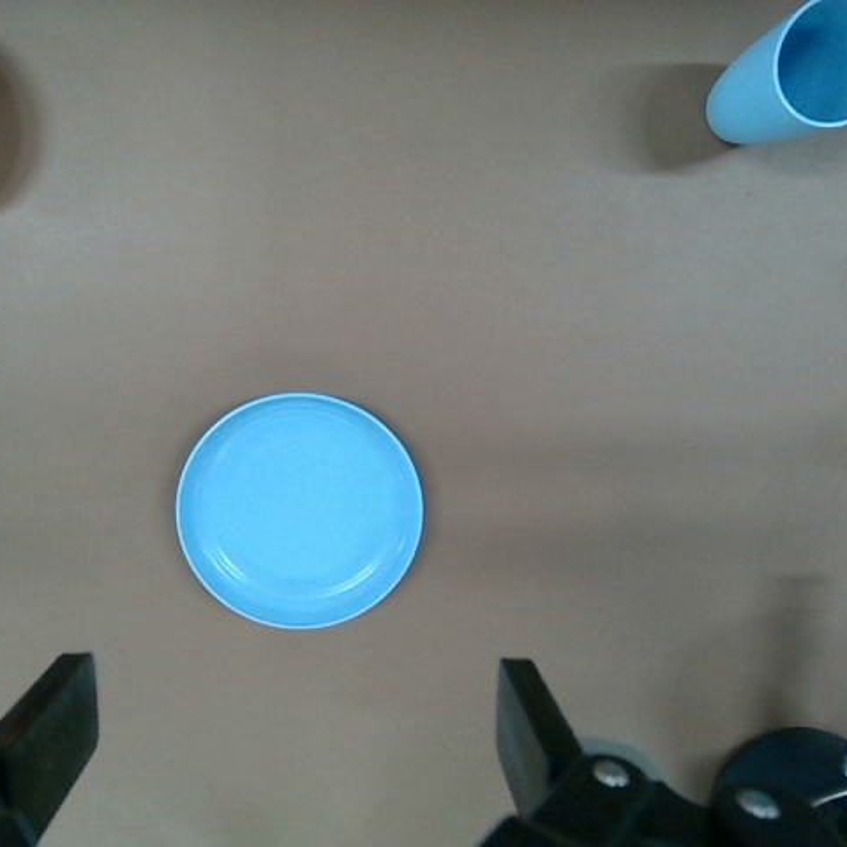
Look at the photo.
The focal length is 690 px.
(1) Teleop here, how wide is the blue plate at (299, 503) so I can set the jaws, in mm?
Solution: 200 millimetres
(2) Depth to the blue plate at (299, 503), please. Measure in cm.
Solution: 56.7 centimetres
